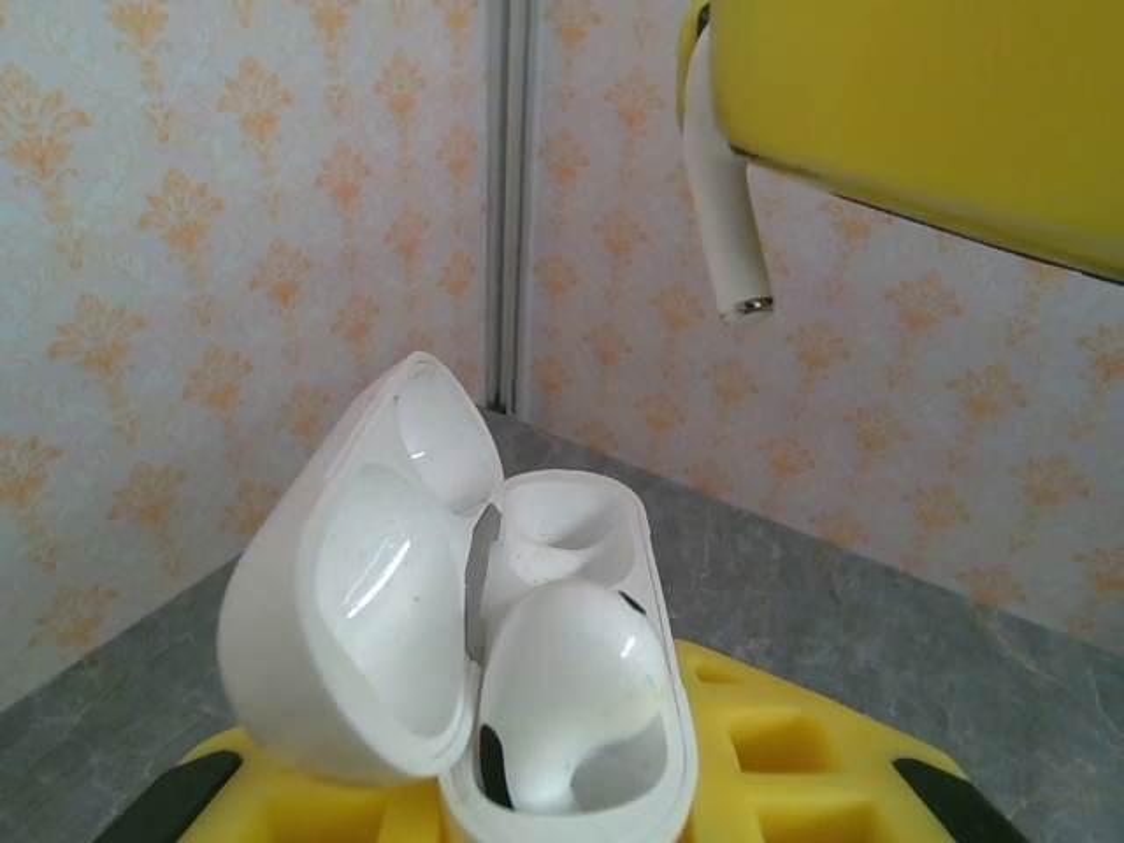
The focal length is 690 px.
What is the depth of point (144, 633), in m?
0.51
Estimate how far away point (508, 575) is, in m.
0.08
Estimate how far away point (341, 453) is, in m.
0.06
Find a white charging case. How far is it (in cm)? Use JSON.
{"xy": [348, 675], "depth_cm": 5.1}
